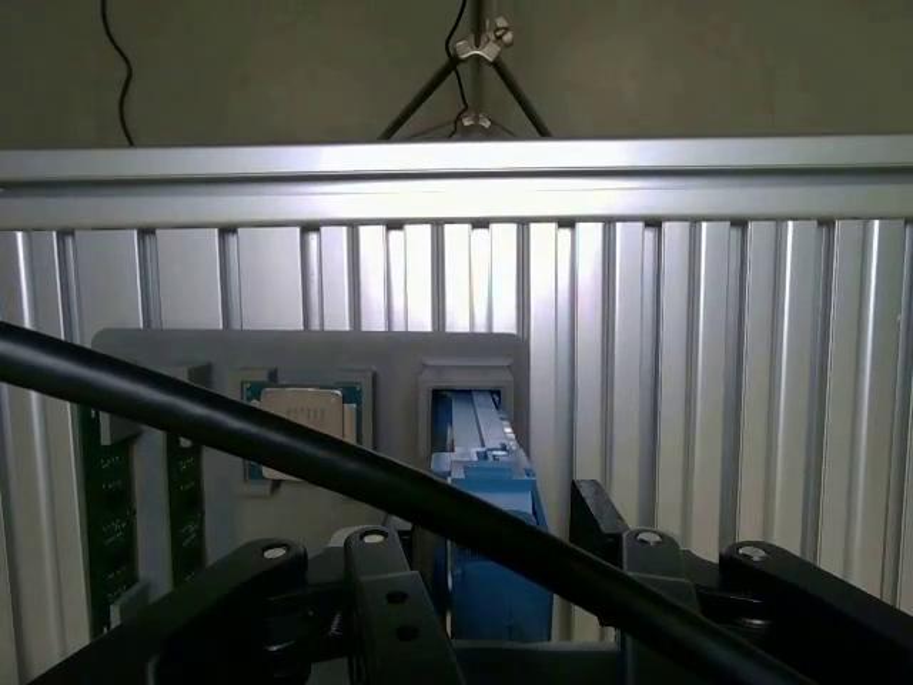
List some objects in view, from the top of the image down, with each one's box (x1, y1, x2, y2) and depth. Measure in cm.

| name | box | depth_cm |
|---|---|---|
| black tripod stand | [379, 0, 552, 140] | 69.6 |
| computer CPU chip | [243, 381, 361, 481] | 24.8 |
| green RAM module | [78, 407, 138, 636] | 25.3 |
| green RAM module | [165, 434, 205, 587] | 25.3 |

